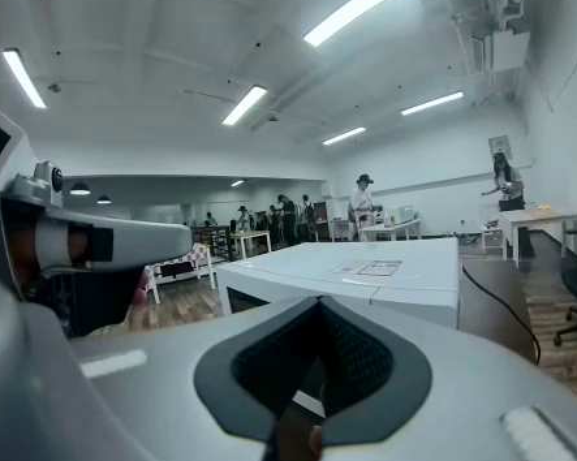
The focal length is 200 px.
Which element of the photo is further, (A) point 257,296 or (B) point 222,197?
(B) point 222,197

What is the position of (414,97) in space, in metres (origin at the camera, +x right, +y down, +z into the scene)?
(2.582, -2.771, 2.986)

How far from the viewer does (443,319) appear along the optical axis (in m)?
0.135

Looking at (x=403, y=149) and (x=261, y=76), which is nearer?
(x=261, y=76)

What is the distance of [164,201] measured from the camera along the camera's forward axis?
545.2 centimetres

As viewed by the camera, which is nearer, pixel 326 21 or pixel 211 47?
pixel 326 21

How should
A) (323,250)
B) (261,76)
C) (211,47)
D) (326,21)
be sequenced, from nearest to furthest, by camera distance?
(323,250) → (326,21) → (211,47) → (261,76)

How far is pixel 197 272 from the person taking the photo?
3.930 metres

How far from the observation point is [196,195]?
5750 millimetres

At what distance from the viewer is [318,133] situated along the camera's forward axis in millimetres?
5081

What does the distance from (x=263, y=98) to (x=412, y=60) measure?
9.404ft

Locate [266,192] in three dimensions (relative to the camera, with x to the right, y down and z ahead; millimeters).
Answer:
(-686, -1151, 5910)

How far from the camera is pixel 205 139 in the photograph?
155.63 inches

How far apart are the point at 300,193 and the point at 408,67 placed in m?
4.461

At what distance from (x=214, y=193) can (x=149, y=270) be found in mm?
3701

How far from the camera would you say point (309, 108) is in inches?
151.90

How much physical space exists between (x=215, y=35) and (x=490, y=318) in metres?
3.692

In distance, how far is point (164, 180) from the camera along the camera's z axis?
5.393 metres

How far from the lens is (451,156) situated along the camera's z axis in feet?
11.040

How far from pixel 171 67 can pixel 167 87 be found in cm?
54.7

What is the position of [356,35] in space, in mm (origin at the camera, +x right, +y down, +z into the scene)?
(837, -2680, 1823)

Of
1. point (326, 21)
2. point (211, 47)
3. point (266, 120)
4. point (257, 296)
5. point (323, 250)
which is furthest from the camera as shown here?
point (266, 120)

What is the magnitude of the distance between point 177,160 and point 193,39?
7.541ft
